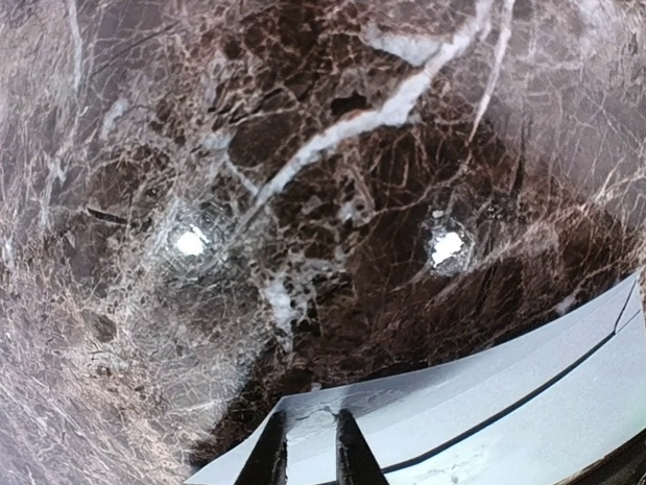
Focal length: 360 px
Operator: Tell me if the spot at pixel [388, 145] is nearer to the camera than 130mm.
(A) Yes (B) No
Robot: (A) Yes
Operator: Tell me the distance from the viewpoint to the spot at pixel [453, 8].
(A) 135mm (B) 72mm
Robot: (B) 72mm
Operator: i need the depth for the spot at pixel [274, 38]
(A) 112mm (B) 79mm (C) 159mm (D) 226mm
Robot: (B) 79mm
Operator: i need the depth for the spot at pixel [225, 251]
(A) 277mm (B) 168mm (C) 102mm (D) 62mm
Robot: (C) 102mm
